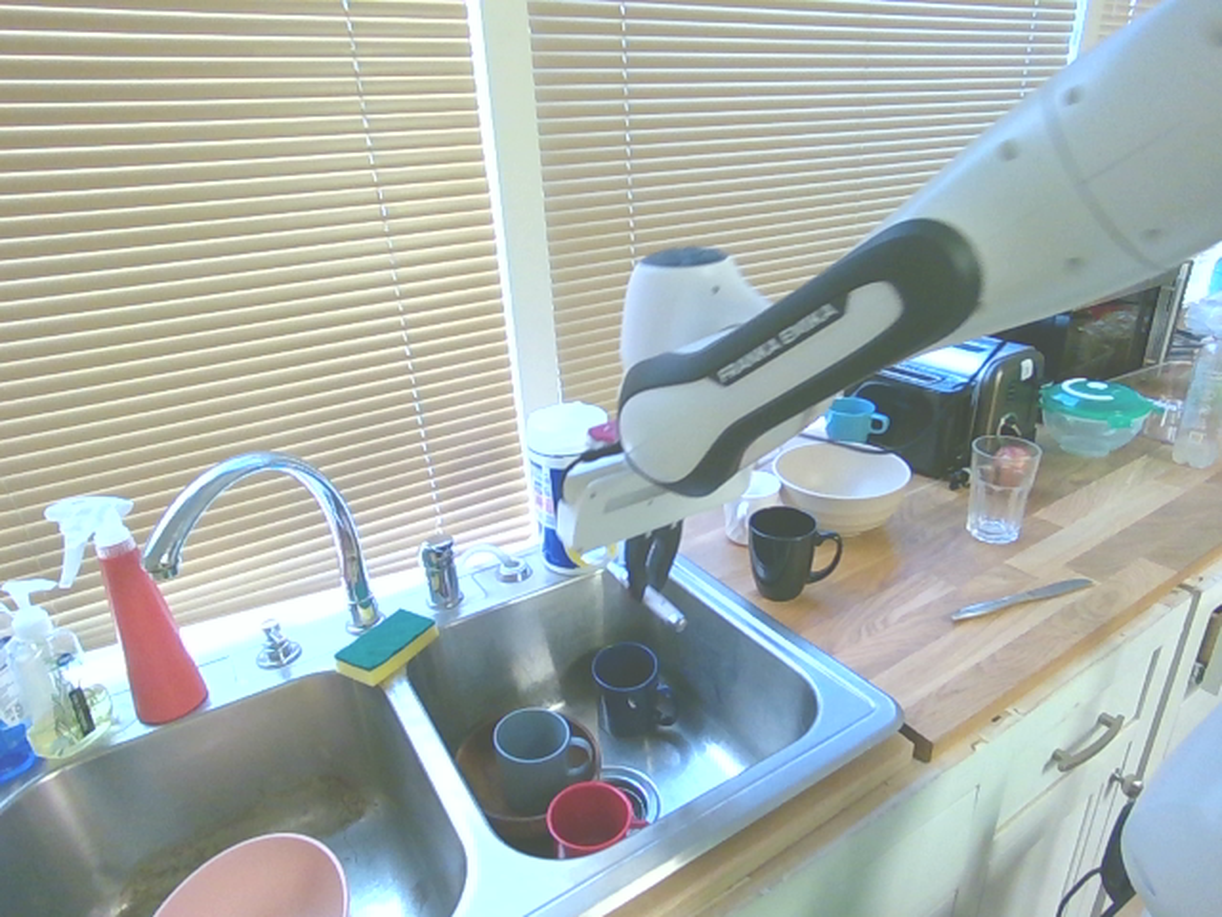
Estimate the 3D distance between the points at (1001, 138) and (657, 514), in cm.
41.8
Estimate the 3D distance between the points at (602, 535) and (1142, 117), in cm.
47.8
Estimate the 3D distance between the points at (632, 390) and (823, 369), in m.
0.139
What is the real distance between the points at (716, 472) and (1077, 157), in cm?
25.7
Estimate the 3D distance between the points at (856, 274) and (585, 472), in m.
0.311
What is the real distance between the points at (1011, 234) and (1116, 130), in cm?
5.8
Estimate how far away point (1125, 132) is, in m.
0.334
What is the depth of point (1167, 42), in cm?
32.2
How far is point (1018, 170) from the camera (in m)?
0.371
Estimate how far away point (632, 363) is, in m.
0.614
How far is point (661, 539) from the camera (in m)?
0.738
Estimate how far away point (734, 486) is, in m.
0.745
